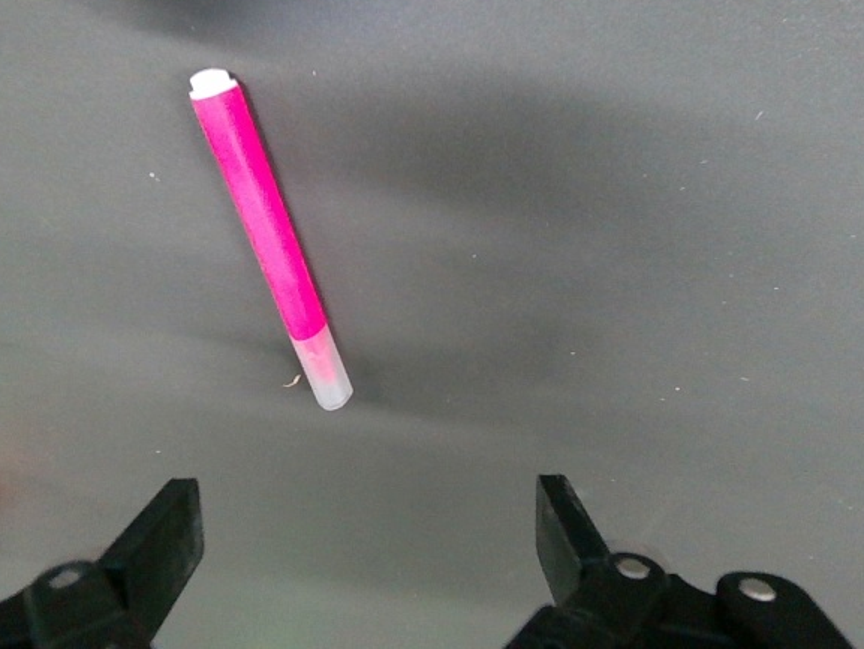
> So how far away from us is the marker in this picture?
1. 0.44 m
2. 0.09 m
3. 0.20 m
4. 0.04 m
3.
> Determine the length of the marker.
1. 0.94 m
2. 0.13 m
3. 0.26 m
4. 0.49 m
2.
